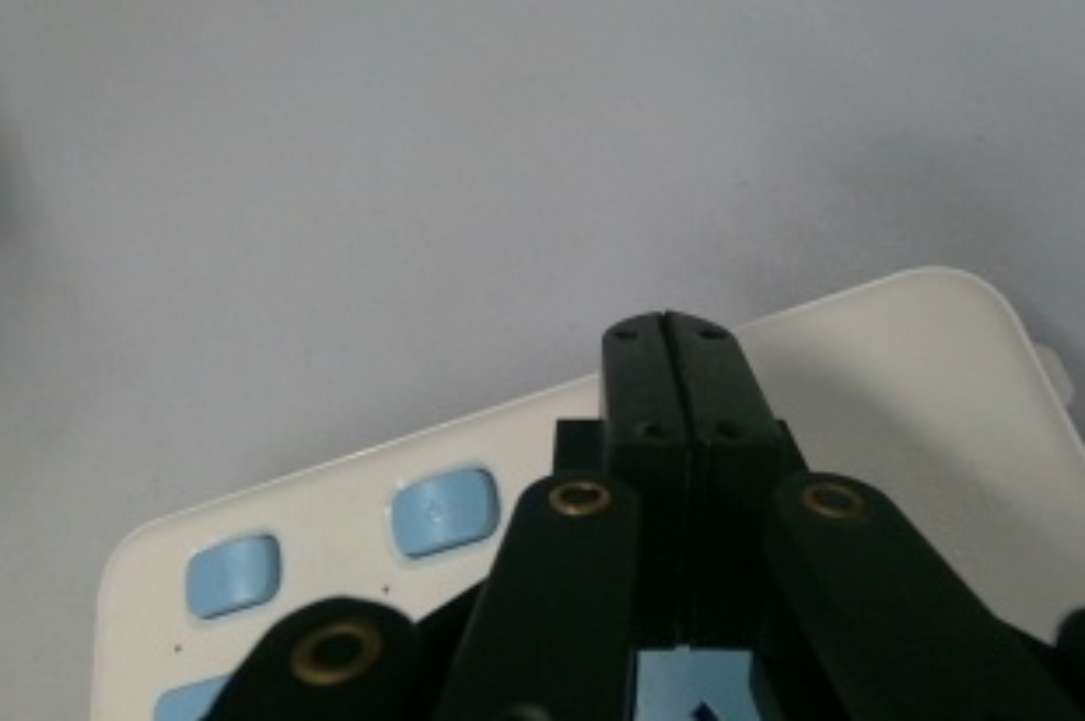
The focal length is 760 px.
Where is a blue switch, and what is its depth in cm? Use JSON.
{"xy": [442, 512], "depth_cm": 12.3}
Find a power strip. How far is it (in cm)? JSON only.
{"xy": [908, 386], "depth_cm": 10.5}
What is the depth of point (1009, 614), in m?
0.092
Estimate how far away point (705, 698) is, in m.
0.093
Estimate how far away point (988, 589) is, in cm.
9.4
